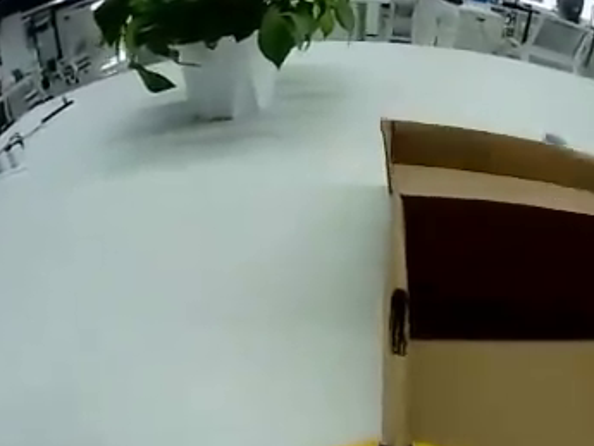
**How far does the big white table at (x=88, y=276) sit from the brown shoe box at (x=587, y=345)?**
405 mm

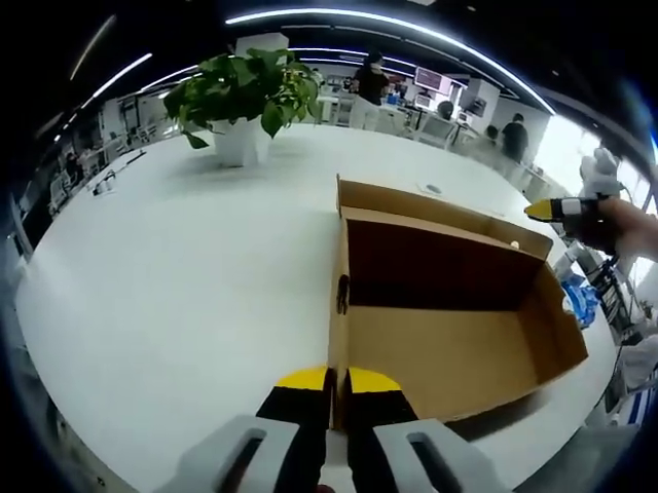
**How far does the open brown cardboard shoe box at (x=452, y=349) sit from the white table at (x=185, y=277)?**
315 mm

